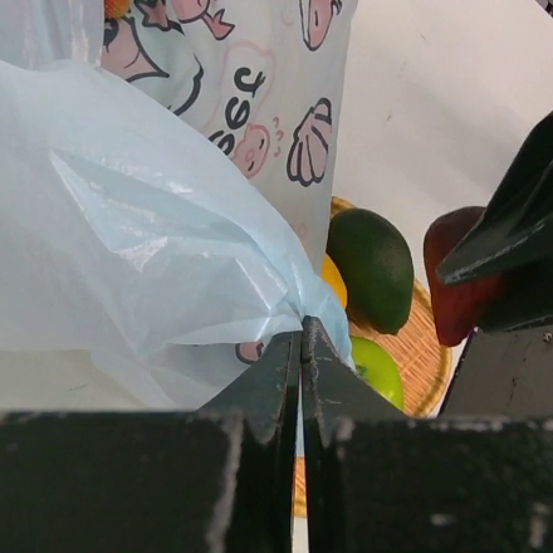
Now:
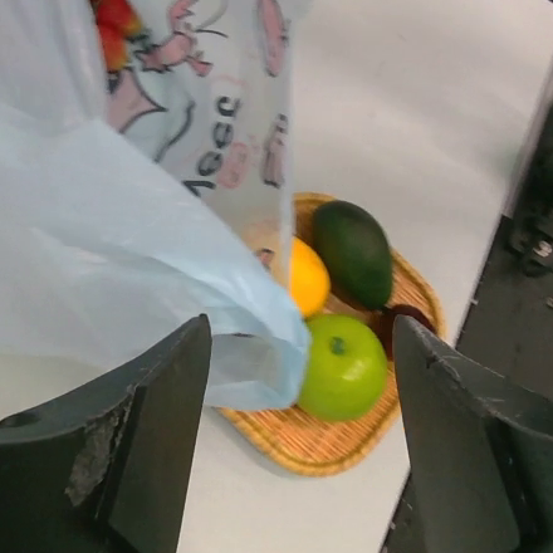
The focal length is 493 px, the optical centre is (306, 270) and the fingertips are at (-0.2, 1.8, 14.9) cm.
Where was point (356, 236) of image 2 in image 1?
[382, 252]
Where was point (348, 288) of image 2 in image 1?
[368, 309]
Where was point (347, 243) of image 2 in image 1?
[373, 258]
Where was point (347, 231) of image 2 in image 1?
[374, 245]
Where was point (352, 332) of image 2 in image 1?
[374, 358]
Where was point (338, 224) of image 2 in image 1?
[364, 235]
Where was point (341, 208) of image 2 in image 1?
[365, 217]
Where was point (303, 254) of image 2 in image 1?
[326, 266]
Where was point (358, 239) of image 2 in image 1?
[385, 255]
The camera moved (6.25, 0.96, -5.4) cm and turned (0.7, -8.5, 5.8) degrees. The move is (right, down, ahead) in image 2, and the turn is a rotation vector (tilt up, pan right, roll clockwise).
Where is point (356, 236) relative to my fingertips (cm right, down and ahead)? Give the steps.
Match in image 1: (382, 252)
Lens distortion: small
Without the rotation = (382, 252) rotated by (-0.7, 8.5, -5.8) degrees = (457, 246)
Disparity in x = 457 − 356 = 101 px
Pixels from centre = 457 − 306 = 151 px
Depth = (focal length × move right − pixels from centre × move ahead) / disparity = (493 × 6.25 − 151 × (-5.4)) / 101 = (3081.25 − (-815.4)) / 101 = 3896.65 / 101 = 38.6 cm
Right of the camera = (x − centre x) × depth / focal length = (356 − 306) × 38.6 / 493 = 3.9 cm
Down from the camera = (y − centre y) × depth / focal length = (236 − 270) × 38.6 / 493 = -2.7 cm
Offset = (right, down, depth) − fingertips = (3.9, -2.7, 38.6) − (-0.2, 1.8, 14.9) = (4.1, -4.5, 23.7) cm
Would closing now pinch that exact spot? no
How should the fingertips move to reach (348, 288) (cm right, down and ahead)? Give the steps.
Match in image 1: (368, 309)
Lens distortion: small
Without the rotation = (368, 309) rotated by (-0.7, 8.5, -5.8) degrees = (448, 306)
Disparity in x = 448 − 348 = 100 px
Pixels from centre = 448 − 306 = 142 px
Depth = (focal length × move right − pixels from centre × move ahead) / disparity = (493 × 6.25 − 142 × (-5.4)) / 100 = (3081.25 − (-766.8)) / 100 = 3848.05 / 100 = 38.5 cm
Right of the camera = (x − centre x) × depth / focal length = (348 − 306) × 38.5 / 493 = 3.3 cm
Down from the camera = (y − centre y) × depth / focal length = (288 − 270) × 38.5 / 493 = 1.4 cm
Offset = (right, down, depth) − fingertips = (3.3, 1.4, 38.5) − (-0.2, 1.8, 14.9) = (3.5, -0.4, 23.6) cm
Would closing now pinch that exact spot? no
